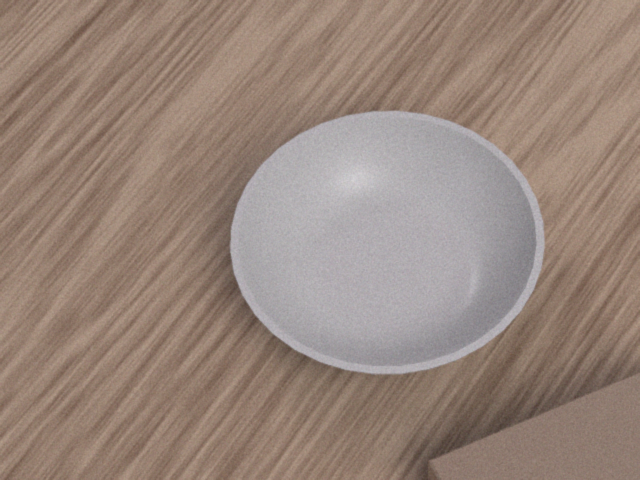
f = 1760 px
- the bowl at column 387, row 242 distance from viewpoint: 26.6 inches
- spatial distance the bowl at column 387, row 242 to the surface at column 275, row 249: 1.7 inches
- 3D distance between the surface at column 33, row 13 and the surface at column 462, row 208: 8.3 inches
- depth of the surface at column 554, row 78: 28.4 inches
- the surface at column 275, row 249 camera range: 26.3 inches
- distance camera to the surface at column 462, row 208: 26.7 inches
